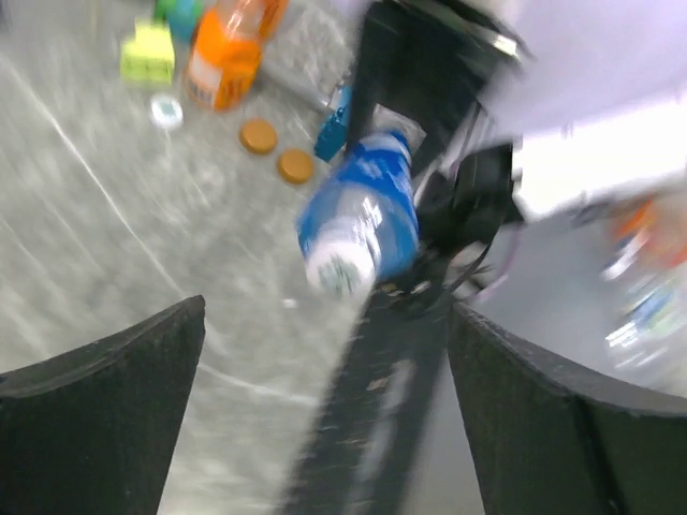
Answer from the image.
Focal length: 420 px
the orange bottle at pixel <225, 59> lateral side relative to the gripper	left
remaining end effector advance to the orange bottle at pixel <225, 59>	30 cm
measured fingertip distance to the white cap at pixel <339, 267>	4 cm
